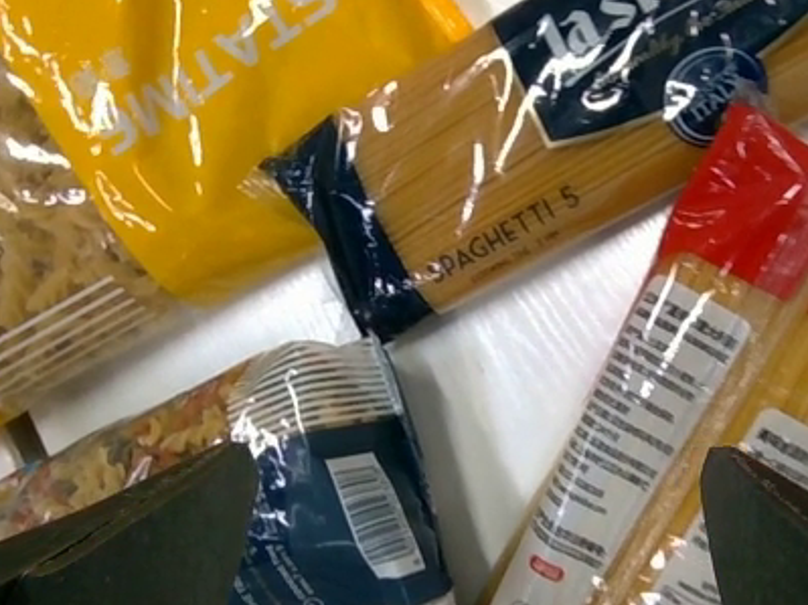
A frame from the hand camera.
> gripper has to go right for the yellow windowed bag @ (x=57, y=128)?
No
> After going 7 cm forward, am I still short of the yellow windowed bag?
Yes
